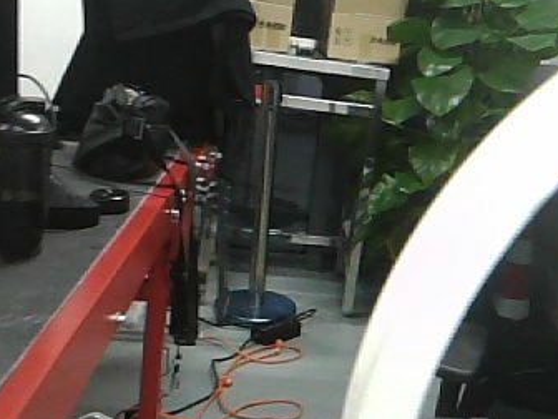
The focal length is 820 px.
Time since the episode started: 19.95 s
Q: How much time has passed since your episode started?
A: 19.95 s
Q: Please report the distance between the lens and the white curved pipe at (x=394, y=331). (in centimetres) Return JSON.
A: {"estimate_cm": 8.3}
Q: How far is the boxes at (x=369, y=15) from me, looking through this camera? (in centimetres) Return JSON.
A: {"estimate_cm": 345.5}
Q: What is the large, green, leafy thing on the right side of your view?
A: It is a plant with broad green leaves.
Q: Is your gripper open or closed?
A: I can't tell, because no gripper fingers are clearly visible in this view.
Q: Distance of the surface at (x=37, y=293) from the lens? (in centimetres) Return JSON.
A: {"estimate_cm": 95.7}
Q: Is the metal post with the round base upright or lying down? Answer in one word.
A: Upright
